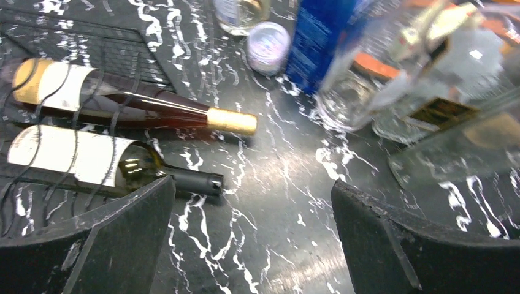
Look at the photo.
| nearer to end effector the white label near column 64, row 100 vs the wine bottle near column 138, row 166 | the wine bottle |
